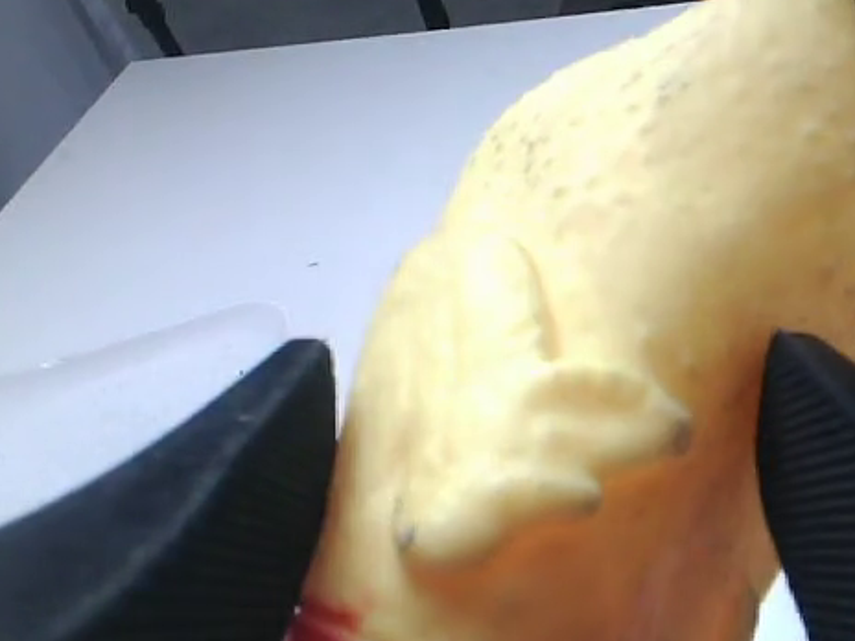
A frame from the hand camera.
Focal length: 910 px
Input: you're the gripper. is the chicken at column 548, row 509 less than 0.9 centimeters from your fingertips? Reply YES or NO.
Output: NO
